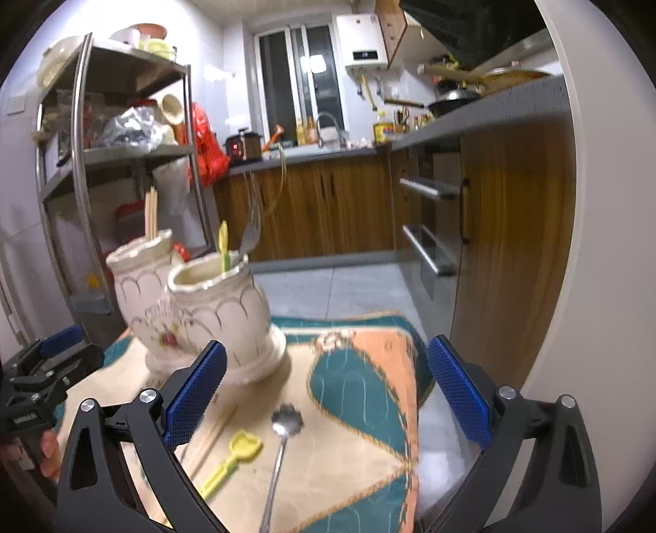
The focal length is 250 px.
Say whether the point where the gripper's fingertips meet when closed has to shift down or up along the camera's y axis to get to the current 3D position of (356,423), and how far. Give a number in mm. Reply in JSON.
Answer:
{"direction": "down", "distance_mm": 85}

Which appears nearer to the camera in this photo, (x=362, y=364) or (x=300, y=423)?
(x=300, y=423)

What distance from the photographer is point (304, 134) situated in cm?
191.8

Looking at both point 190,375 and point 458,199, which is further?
point 458,199

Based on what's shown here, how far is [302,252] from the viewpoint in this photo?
1.71 meters

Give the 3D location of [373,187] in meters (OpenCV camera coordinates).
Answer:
(0.277, -0.517, 1.493)

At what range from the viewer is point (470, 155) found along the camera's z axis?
0.41m

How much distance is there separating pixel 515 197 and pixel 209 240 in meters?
1.02

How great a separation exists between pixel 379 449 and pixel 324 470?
42 millimetres

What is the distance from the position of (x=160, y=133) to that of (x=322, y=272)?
1.32m

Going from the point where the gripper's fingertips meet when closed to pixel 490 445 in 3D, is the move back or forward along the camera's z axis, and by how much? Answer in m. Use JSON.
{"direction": "back", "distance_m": 0.087}

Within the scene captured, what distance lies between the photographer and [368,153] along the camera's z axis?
1389mm

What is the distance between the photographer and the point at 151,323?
19.2 centimetres

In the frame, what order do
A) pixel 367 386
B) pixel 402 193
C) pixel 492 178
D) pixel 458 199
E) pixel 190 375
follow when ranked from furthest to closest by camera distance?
pixel 402 193, pixel 458 199, pixel 492 178, pixel 367 386, pixel 190 375

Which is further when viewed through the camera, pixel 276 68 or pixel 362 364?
pixel 276 68

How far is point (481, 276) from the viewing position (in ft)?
1.44

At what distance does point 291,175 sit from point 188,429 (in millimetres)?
1594

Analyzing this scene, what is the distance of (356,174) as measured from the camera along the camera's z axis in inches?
57.83

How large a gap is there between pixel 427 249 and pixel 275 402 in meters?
0.75

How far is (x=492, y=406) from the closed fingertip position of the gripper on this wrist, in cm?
8.7

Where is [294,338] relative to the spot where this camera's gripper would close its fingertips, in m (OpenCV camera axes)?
(-0.041, 0.042, 0.158)

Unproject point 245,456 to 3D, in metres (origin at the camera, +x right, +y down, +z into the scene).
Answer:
(-0.063, 0.142, 0.146)

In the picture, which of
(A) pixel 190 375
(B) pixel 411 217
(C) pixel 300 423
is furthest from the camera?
(B) pixel 411 217

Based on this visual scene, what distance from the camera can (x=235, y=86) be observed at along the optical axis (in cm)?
160.5

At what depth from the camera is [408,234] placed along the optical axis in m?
0.98

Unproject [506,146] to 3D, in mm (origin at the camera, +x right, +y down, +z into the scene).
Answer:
(268, -188, 275)

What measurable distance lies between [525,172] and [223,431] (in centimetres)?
45.7
